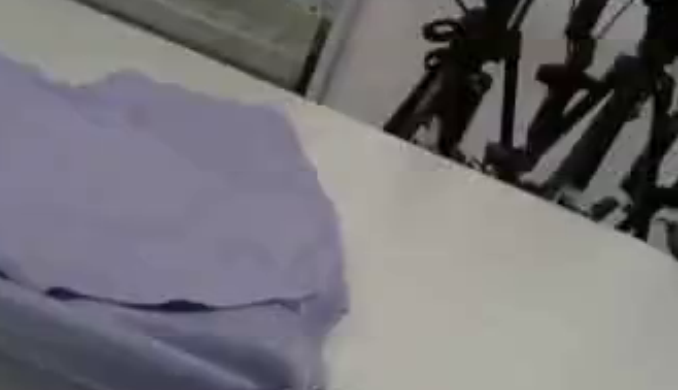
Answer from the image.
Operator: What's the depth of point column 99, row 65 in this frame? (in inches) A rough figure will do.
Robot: 22 in
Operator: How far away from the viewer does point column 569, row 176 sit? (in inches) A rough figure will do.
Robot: 48 in
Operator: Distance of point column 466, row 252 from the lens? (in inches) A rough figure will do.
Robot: 20 in
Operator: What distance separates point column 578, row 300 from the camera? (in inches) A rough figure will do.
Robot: 21 in
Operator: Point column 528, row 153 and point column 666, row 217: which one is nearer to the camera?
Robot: Point column 528, row 153
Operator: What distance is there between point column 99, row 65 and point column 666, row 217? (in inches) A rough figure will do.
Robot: 49 in
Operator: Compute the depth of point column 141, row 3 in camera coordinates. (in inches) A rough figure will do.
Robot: 42 in
